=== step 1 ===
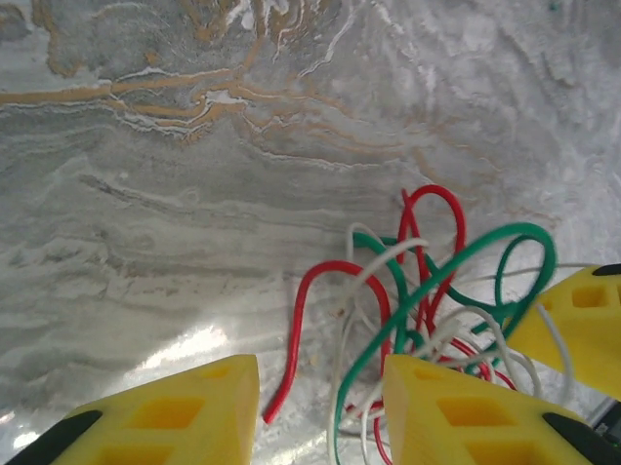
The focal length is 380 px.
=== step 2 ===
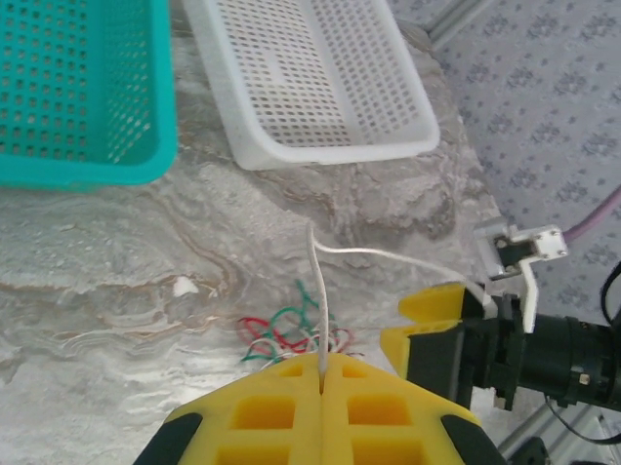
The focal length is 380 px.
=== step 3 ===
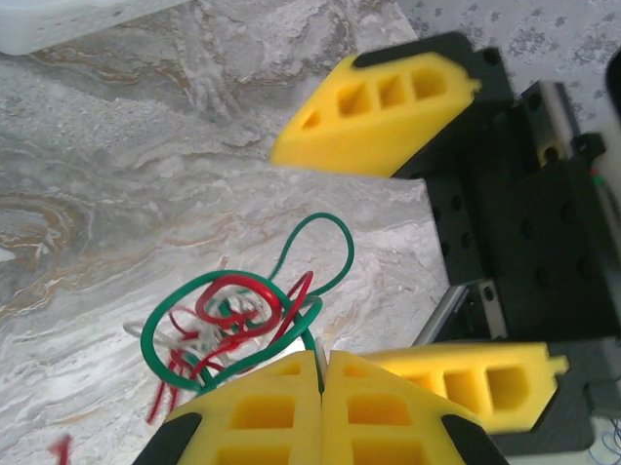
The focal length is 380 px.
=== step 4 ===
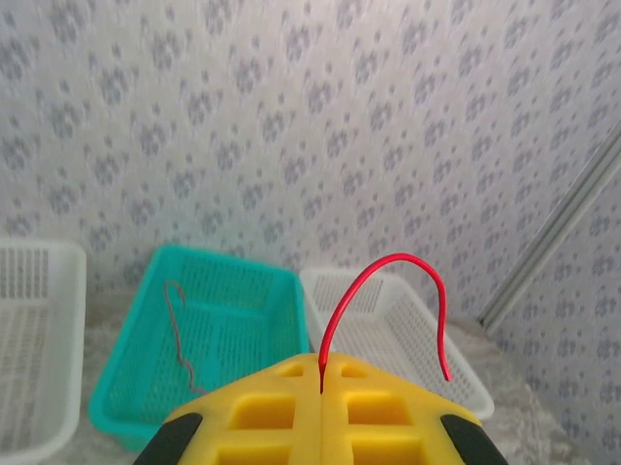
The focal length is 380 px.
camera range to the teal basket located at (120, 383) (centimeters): 47.2
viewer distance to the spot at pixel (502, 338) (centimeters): 100.8
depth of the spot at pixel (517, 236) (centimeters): 90.8
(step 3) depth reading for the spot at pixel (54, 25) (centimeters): 24.0
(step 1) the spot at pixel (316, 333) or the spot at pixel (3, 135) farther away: spot at pixel (316, 333)
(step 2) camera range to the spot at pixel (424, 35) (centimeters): 75.4
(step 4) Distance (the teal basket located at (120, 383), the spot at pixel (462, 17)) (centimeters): 71.8
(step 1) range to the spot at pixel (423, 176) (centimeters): 15.1
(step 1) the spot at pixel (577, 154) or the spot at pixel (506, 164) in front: spot at pixel (506, 164)
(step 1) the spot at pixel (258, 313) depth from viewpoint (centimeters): 11.8
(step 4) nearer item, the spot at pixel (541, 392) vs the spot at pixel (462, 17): spot at pixel (462, 17)
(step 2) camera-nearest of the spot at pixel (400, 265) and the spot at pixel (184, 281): spot at pixel (184, 281)
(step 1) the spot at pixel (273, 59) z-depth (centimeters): 10.7
